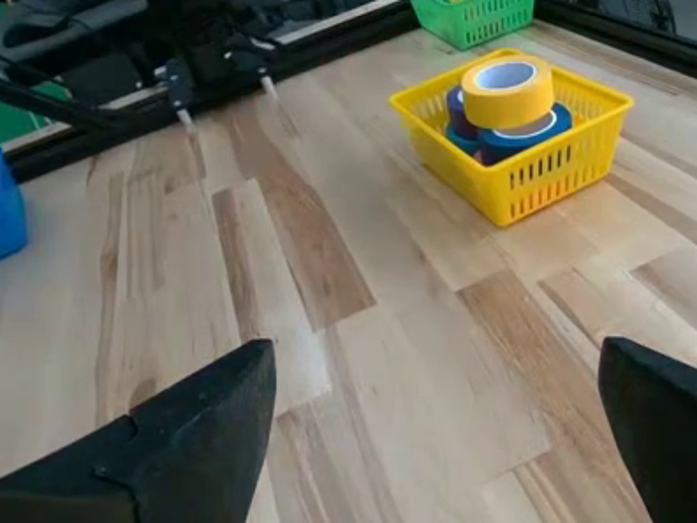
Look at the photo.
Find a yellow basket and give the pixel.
(558,168)
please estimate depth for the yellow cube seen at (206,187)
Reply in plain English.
This photo doesn't show any yellow cube.
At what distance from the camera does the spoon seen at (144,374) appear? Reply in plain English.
I can't spot any spoon.
